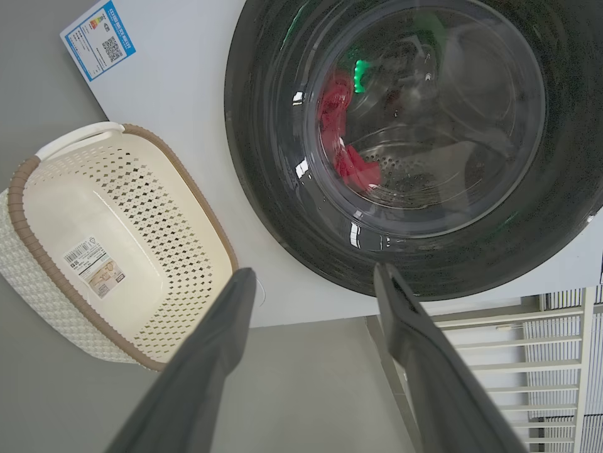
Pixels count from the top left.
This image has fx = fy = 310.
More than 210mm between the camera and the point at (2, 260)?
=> Yep
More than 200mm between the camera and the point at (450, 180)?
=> Yep
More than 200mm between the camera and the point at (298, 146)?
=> Yep
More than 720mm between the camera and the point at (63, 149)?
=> Nope
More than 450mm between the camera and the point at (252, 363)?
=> Yep
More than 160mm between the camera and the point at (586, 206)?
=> Yep
